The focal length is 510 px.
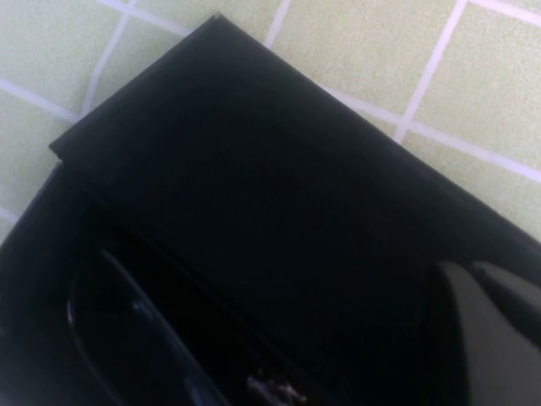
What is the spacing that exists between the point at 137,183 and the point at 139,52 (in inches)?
1.89

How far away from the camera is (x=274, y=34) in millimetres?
155

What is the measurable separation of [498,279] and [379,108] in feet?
0.203

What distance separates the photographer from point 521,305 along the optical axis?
9.6 cm

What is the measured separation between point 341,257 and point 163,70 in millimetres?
75

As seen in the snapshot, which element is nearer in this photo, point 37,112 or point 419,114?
point 419,114

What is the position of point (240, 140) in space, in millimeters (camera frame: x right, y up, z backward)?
(-8, 21, -145)

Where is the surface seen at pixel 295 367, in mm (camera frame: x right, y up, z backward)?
(7, -40, -134)

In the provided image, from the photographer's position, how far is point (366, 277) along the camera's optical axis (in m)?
0.136

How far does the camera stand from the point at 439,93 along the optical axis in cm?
14.4

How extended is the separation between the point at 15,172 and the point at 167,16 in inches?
2.93

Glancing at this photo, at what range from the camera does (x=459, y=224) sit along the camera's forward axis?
138 mm

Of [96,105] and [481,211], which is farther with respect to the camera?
[96,105]

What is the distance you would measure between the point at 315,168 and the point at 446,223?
0.125 ft

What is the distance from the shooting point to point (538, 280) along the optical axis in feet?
0.433

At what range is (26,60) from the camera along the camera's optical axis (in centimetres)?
17.6

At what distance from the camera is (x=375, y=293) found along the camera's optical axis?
0.135 meters

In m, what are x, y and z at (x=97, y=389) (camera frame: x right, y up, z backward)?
(-0.047, -0.049, -0.143)

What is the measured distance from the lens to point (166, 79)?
15.0cm

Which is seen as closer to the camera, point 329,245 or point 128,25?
point 329,245

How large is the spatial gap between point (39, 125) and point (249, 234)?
8.8 cm
